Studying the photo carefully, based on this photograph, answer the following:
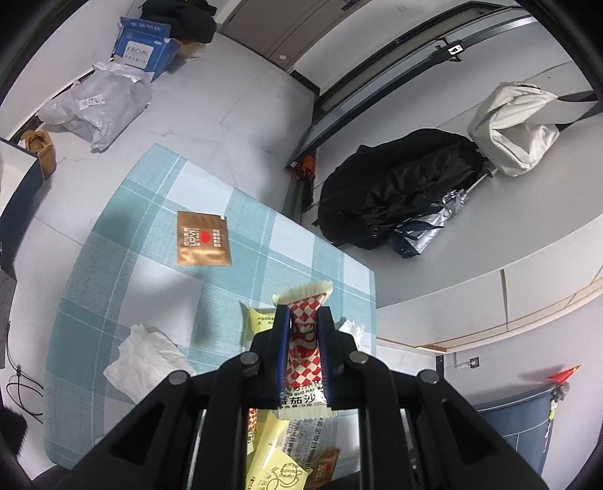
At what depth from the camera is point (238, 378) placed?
0.065m

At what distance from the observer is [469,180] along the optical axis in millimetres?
417

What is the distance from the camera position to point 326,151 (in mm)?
1124

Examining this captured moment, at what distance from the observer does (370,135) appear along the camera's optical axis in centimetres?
86.6

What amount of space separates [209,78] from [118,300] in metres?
1.408

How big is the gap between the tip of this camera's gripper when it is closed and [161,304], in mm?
145

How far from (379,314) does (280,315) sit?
569 millimetres

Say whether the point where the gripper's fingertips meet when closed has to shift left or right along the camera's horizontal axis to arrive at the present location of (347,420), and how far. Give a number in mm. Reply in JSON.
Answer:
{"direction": "right", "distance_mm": 70}

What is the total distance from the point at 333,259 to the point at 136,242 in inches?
11.51

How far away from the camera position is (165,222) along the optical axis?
0.215m

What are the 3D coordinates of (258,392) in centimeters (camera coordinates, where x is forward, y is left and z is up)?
(6.3, 1.3, -4.3)

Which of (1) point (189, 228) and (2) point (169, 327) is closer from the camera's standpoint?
(2) point (169, 327)

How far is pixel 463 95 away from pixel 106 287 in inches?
40.21

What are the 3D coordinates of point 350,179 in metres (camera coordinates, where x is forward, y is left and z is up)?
(0.600, -0.135, 0.212)

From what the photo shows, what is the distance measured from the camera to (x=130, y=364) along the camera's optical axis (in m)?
0.146

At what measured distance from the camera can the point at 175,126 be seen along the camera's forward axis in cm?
74.1

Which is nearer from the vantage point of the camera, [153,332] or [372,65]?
[153,332]

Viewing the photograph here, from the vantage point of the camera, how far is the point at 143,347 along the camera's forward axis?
0.507ft

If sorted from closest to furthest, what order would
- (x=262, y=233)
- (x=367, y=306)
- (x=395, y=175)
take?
1. (x=262, y=233)
2. (x=367, y=306)
3. (x=395, y=175)

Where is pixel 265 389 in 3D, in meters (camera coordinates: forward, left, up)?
(0.064, 0.011, -0.042)

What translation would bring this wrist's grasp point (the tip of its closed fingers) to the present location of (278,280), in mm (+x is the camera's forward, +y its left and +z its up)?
(164, 28, 5)

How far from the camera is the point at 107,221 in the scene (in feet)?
0.554

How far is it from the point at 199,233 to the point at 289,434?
0.789 feet

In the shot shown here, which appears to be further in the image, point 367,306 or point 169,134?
point 169,134

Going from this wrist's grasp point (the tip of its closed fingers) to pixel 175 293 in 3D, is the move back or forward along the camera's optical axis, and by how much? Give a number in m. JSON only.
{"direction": "forward", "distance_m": 0.071}

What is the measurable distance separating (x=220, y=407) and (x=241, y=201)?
0.274m

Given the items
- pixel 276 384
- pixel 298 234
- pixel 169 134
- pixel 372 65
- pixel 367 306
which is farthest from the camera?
pixel 372 65
